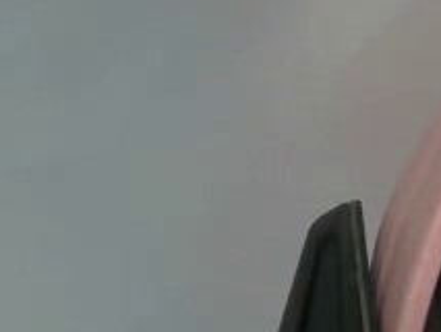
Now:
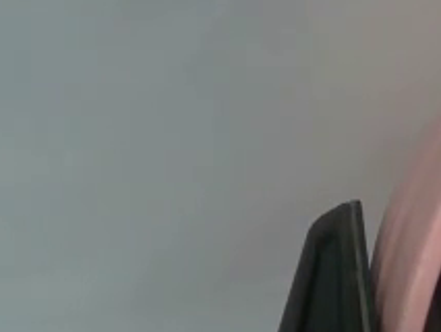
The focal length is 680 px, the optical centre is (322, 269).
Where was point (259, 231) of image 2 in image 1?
[138, 287]
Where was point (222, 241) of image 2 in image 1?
[102, 301]
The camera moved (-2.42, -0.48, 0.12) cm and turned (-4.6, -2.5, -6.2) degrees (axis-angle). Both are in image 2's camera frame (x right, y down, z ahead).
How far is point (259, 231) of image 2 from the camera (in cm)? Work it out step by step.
Match in image 1: (138, 287)
Lens distortion: small
Without the rotation = (138, 287) rotated by (4.6, 2.5, 6.2) degrees = (171, 214)
Shift in x = 171 - 259 = -88 px
Pixels from centre = 171 - 322 = -151 px
Depth = (focal length * move right - pixels from centre * move ahead) / shift = (680 * (-2.42) - (-151) * 0.12) / (-88) = (-1645.6 - (-18.12)) / (-88) = -1627.48 / (-88) = 18.5 cm
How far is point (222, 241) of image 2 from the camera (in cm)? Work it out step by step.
Match in image 1: (102, 301)
Lens distortion: small
Without the rotation = (102, 301) rotated by (4.6, 2.5, 6.2) degrees = (135, 224)
Shift in x = 135 - 222 = -87 px
Pixels from centre = 135 - 322 = -187 px
Depth = (focal length * move right - pixels from centre * move ahead) / shift = (680 * (-2.42) - (-187) * 0.12) / (-87) = (-1645.6 - (-22.44)) / (-87) = -1623.16 / (-87) = 18.7 cm
